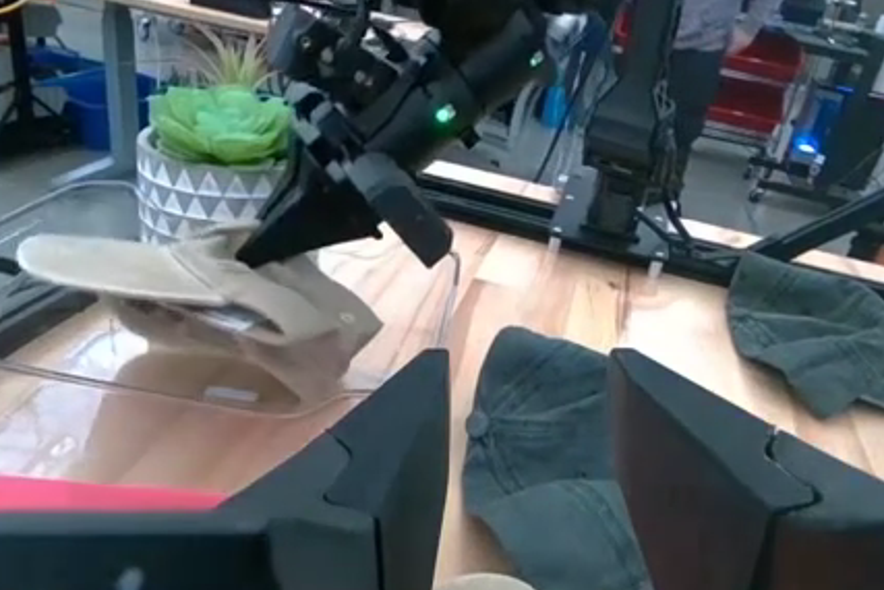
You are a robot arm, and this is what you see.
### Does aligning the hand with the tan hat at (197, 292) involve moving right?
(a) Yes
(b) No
(b) No

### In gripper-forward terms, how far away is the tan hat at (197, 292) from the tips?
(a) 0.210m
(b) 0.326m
(a) 0.210m

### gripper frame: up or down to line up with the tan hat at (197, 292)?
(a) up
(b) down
(b) down

